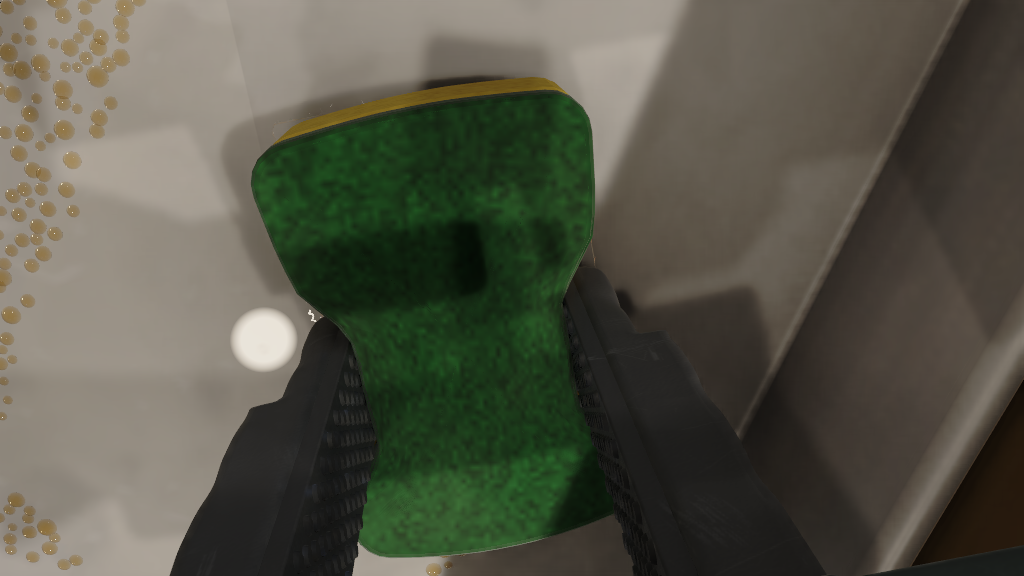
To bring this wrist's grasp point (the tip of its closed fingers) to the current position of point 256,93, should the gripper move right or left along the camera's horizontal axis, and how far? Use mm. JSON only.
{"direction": "left", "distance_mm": 45}

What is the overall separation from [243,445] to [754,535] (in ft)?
0.276

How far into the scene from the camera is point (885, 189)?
204mm

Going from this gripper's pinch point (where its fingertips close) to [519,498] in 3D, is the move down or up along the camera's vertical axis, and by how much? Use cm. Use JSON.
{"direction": "down", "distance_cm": 3.4}

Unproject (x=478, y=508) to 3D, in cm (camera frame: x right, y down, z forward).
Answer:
(-0.7, 4.8, 19.3)

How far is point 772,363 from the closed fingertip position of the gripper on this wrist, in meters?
0.077

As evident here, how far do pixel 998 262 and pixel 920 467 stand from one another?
0.129 feet

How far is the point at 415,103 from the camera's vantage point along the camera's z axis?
6.88 inches

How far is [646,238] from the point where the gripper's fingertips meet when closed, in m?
0.048

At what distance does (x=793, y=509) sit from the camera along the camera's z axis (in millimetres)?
195

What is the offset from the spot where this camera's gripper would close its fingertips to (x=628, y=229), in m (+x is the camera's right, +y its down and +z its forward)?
(0.038, -0.025, 0.002)

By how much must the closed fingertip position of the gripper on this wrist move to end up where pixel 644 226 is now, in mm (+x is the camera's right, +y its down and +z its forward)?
(42, -26, 2)

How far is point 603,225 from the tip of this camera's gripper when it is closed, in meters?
0.041

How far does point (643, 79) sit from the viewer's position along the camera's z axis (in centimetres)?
19.9

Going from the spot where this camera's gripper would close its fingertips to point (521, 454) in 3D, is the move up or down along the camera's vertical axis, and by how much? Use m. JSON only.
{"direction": "down", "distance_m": 0.024}

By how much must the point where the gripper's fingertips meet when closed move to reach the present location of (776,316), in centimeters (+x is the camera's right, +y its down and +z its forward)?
(7.5, -0.5, 1.1)

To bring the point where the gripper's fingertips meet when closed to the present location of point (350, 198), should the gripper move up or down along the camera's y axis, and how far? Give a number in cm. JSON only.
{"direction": "up", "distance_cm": 2.9}

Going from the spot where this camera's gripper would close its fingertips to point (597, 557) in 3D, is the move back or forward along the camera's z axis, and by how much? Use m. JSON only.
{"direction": "forward", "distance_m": 0.029}

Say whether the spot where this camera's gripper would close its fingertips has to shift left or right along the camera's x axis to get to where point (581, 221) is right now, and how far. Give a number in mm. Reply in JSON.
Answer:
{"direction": "right", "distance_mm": 24}

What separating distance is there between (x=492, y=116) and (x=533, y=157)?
1.1 cm
